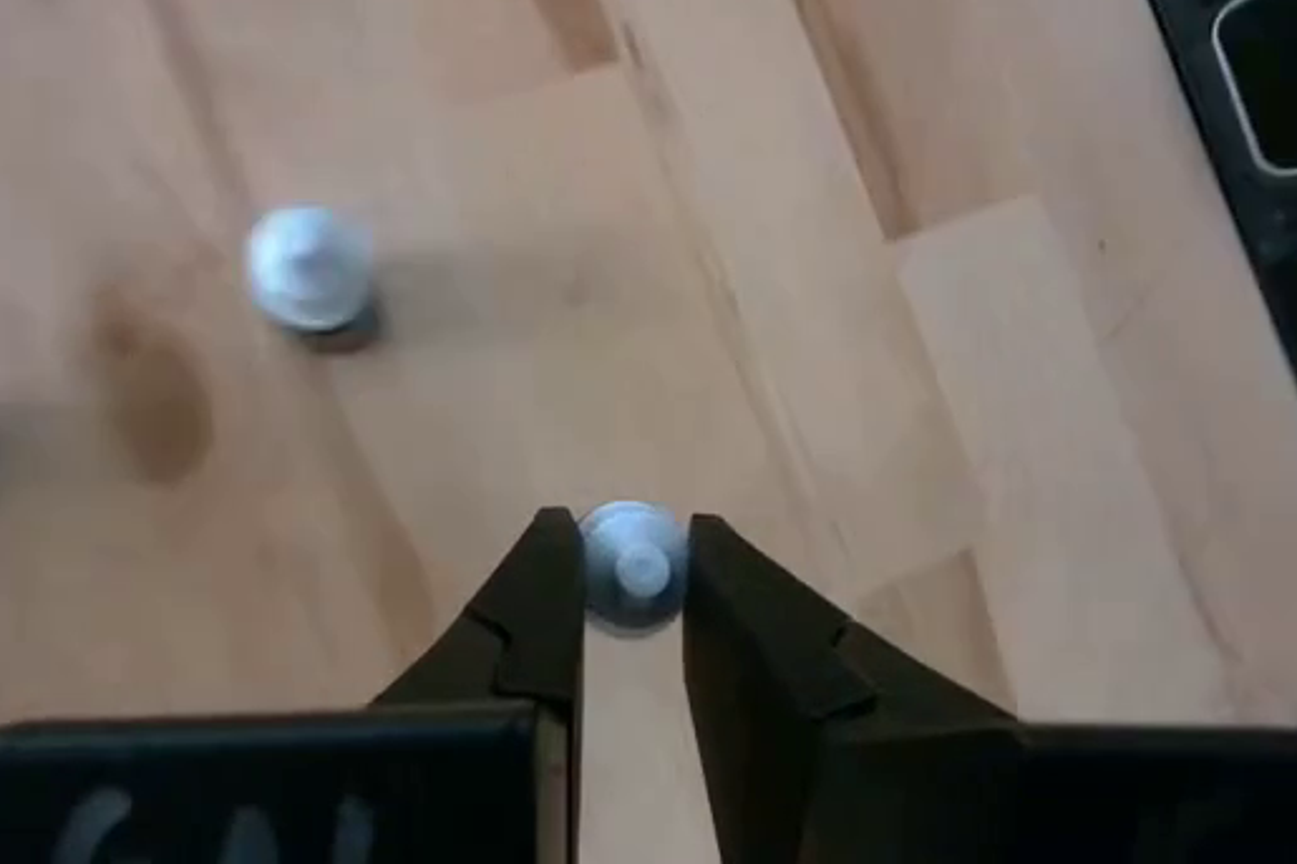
Q1. 0.7cm wide hole, the white cap near (308, 248) pass or not
Write 1 for yes and 0 for no.
A1. 0

Q2. At what distance from the camera does the white cap near (308, 248) appear, in cm?
A2. about 11.5cm

